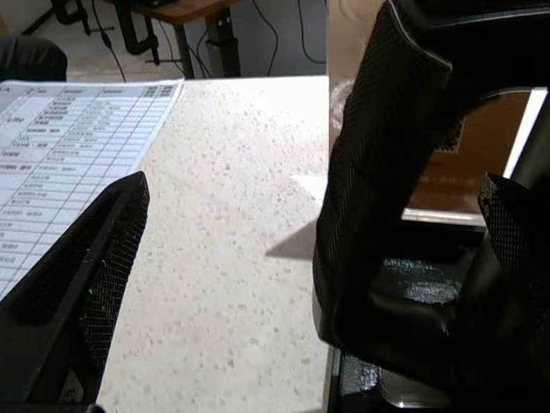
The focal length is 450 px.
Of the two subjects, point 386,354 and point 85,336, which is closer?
point 85,336

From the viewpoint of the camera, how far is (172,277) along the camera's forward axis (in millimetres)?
272

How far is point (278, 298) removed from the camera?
25.6 centimetres

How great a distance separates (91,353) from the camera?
84 mm

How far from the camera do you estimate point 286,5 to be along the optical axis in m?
1.483

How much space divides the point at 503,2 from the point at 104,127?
384 millimetres

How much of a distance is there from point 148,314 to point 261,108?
230 millimetres

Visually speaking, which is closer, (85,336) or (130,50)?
(85,336)

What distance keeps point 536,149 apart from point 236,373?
0.559 feet

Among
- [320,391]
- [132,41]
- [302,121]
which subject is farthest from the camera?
[132,41]

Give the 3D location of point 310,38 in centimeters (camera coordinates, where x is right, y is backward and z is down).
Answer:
(12.2, -156.9, -58.2)

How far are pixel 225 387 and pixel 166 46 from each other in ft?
2.838

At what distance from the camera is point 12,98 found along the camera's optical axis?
1.486ft

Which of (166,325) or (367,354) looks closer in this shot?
(367,354)

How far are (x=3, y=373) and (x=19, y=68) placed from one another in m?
1.150

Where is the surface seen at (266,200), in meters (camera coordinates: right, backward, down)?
(-0.006, -0.320, -0.004)

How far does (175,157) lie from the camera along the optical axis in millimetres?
367

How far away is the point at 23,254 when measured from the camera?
29.1 centimetres

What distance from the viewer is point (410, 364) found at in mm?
157

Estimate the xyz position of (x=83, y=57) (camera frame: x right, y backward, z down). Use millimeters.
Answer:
(-991, -2343, -769)

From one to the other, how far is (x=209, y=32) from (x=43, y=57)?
16.63 inches

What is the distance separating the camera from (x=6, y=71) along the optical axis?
98.4 centimetres

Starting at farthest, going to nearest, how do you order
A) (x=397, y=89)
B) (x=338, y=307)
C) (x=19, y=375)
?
(x=338, y=307) → (x=397, y=89) → (x=19, y=375)
